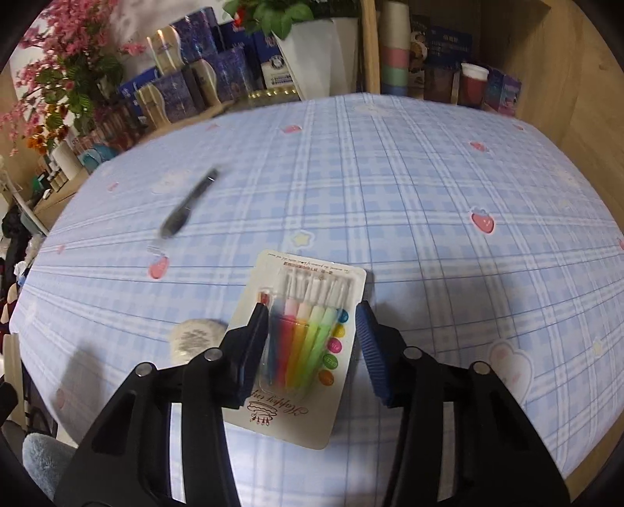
the spot at 353,274 camera depth: 14.2 cm.
depth at the spot at 247,438: 10.2 cm.
depth of the spot at 467,346: 11.7 cm.
depth excess of the spot at 369,194 over the spot at 171,333: 6.0 cm.
the spot at 415,279 depth estimate: 15.1 cm.
the spot at 115,195 z-depth: 30.3 cm.
